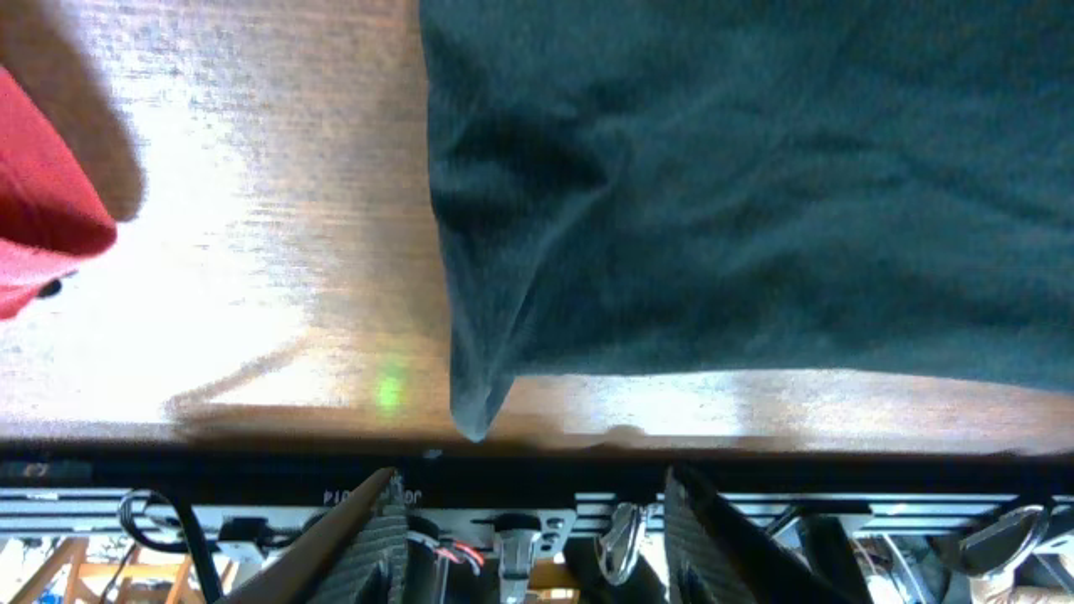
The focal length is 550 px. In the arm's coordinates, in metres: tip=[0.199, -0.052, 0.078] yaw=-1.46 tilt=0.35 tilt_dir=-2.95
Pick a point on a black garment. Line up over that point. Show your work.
Black garment: at (750, 182)
Spot straight below the gripper: (528, 219)
Offset right in the image: about 0.065 m
Offset up in the image: about 0.004 m
Image right, in the arm's axes = (cos(yaw), sin(yaw)) = (cos(-1.46), sin(-1.46)) = (0.111, -0.994)
Image up, in the arm's axes = (-sin(yaw), cos(yaw)) = (0.994, 0.111)
Move = offset right * image right + offset up * image up = 0.065 * (0.111, -0.994) + 0.004 * (0.994, 0.111) = (0.011, -0.064) m
Target = tip + move = (0.199, -0.052) + (0.011, -0.064) = (0.210, -0.116) m
Length of the move = sqrt(0.011^2 + (-0.064)^2) = 0.065 m
Lined up to begin with (within 0.02 m)? 0.065 >= 0.02, so no
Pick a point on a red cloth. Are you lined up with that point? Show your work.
Red cloth: at (57, 225)
Spot straight below the gripper: (528, 219)
Offset right in the image: about -0.128 m
Offset up in the image: about 0.000 m
Image right, in the arm's axes = (cos(yaw), sin(yaw)) = (cos(-1.46), sin(-1.46)) = (0.111, -0.994)
Image up, in the arm's axes = (-sin(yaw), cos(yaw)) = (0.994, 0.111)
Move = offset right * image right + offset up * image up = -0.128 * (0.111, -0.994) + 0.000 * (0.994, 0.111) = (-0.014, 0.127) m
Target = tip + move = (0.199, -0.052) + (-0.014, 0.127) = (0.185, 0.075) m
Length of the move = sqrt((-0.014)^2 + 0.127^2) = 0.128 m
Lined up (within 0.02 m)? 0.128 >= 0.02, so no
